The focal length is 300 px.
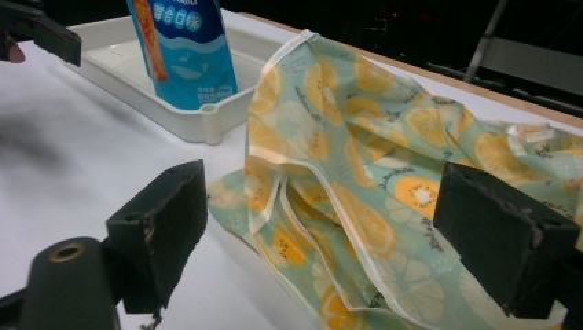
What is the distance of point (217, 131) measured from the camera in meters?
0.282

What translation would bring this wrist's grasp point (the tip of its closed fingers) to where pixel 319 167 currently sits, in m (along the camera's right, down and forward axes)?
(0.008, -0.005, 0.067)

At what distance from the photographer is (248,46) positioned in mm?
445

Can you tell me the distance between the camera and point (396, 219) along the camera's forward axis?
0.628 ft

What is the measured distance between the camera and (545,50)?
1.356 m

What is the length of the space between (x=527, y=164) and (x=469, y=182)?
20.0 cm

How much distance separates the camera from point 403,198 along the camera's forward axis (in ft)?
0.769

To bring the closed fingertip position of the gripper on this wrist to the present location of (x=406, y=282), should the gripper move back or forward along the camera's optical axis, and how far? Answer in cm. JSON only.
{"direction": "forward", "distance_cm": 3.9}

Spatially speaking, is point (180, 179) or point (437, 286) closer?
point (180, 179)

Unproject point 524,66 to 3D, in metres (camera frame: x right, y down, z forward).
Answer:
(1.127, -0.473, 1.431)

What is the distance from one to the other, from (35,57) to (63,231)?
363mm

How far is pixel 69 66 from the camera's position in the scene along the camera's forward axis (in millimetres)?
399

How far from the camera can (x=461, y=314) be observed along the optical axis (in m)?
0.138

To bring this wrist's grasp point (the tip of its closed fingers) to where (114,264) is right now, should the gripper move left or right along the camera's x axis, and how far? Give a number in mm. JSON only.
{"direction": "left", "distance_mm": 45}

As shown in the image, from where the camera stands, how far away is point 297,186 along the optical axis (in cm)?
18.8

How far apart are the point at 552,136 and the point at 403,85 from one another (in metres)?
0.121

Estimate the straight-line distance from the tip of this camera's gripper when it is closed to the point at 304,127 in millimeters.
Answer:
85

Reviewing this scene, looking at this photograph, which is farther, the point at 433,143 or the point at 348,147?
the point at 433,143

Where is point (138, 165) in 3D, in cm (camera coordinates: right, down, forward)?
(-13.5, 0.1, 26.3)

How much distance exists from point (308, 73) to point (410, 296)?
15.4 cm

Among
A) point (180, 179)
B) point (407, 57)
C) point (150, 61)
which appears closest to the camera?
point (180, 179)

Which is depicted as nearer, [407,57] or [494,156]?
[494,156]

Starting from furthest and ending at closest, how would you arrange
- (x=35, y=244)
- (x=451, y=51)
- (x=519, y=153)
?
1. (x=451, y=51)
2. (x=519, y=153)
3. (x=35, y=244)

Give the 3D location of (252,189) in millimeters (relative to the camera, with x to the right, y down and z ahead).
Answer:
(-27, 17, 209)

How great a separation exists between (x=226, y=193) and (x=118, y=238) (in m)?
0.150

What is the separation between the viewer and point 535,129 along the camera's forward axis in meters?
0.241

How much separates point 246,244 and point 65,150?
20.2cm
